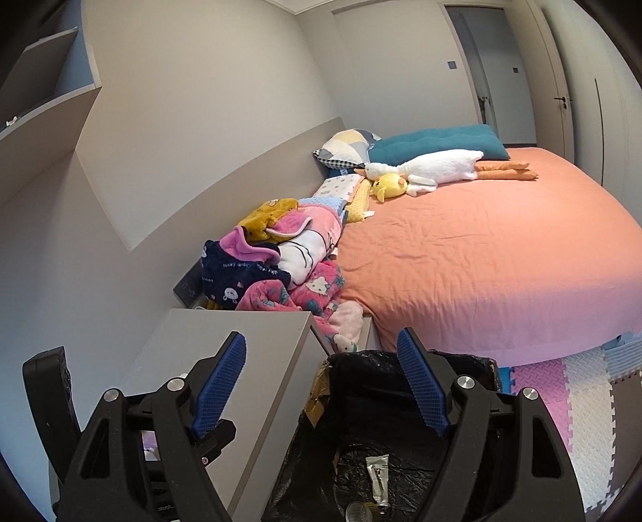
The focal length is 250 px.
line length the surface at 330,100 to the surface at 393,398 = 2.7 m
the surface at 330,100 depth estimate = 2.2 m
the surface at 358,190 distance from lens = 1.4 m
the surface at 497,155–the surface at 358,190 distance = 1.0 m
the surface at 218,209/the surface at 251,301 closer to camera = The surface at 251,301
